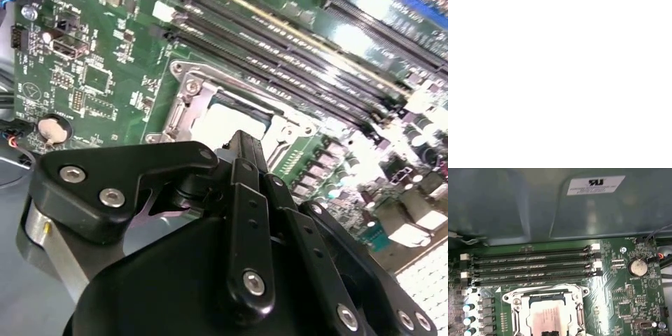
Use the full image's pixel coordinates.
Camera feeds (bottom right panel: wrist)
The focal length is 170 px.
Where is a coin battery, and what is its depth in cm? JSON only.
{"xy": [637, 266], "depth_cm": 20.2}
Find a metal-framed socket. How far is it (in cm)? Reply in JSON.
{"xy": [515, 314], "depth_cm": 19.6}
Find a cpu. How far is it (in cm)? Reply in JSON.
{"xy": [546, 317], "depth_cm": 19.2}
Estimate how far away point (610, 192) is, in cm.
10.8
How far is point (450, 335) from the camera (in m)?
0.197
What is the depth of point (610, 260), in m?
0.208
